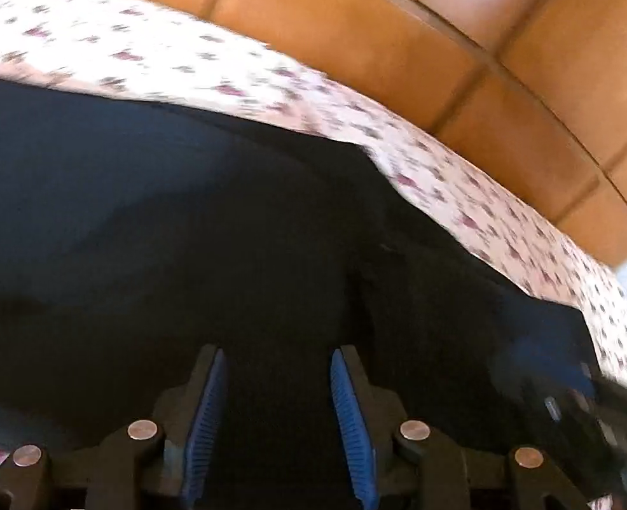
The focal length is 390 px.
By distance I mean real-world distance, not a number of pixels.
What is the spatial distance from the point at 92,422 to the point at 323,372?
0.108 metres

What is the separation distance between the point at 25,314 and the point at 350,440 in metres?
0.133

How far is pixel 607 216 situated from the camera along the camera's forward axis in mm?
706

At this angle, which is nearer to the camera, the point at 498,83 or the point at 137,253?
the point at 137,253

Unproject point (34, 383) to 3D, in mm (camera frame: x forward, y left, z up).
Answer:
(114, 104, -50)

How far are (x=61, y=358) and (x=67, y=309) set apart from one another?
0.022m

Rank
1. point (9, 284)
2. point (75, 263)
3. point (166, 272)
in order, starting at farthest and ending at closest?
point (166, 272) > point (75, 263) > point (9, 284)

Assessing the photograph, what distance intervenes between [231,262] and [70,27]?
30.8cm

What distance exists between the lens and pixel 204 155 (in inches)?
8.38

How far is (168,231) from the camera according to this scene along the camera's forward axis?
0.594ft

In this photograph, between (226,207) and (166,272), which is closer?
(166,272)

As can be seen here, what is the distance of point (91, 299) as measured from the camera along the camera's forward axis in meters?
0.145

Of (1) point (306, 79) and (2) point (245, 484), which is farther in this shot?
(1) point (306, 79)

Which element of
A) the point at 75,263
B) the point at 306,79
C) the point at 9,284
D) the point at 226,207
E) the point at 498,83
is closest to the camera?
the point at 9,284

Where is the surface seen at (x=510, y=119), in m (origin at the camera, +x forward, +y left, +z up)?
(0.565, -0.335, 0.222)

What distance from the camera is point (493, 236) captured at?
45.6 cm

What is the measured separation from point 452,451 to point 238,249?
0.491 ft

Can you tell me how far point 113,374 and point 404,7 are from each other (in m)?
0.534

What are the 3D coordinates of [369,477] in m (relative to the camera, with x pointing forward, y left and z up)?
(0.069, -0.012, -0.044)

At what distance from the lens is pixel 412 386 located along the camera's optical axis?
198 millimetres

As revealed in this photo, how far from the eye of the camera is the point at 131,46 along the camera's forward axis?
0.300 metres

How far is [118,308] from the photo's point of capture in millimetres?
150

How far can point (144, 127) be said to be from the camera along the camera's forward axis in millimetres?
206
